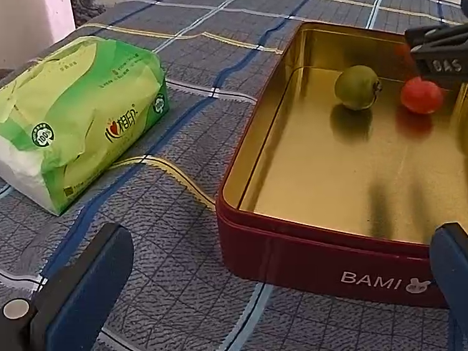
Distance to the camera of the red fruit at (421, 96), compared with the green tissue pack: farther.
To get to the spot where the green fruit at (355, 88) is, the green tissue pack at (58, 125) should go, by the camera's axes, 19.7 centimeters right, 2.8 centimeters up and 9.0 centimeters forward.
Compared with the green tissue pack, the red fruit at (421, 96) sits to the right in the photo.
